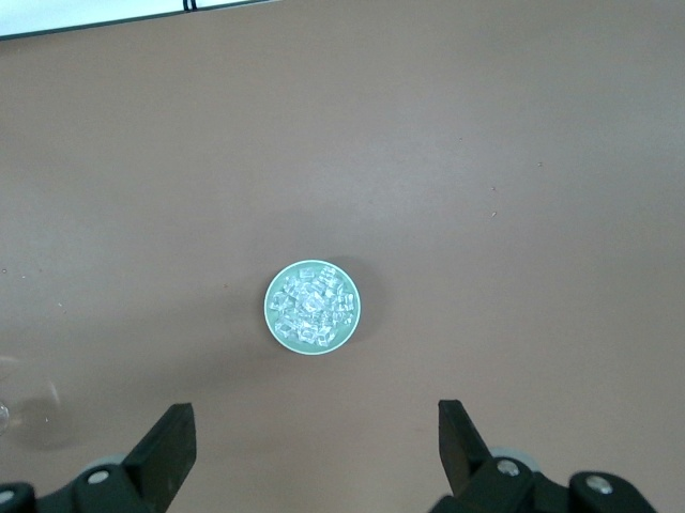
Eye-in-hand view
**Question:** Along the tool's pointing axis, how far past the tip is the small green bowl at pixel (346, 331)? I need it in centimetres. A rough figure will do.
**Answer:** 42 centimetres or so.

**Question:** gripper has to go left to reach the small green bowl? True or false?
**Answer:** False.

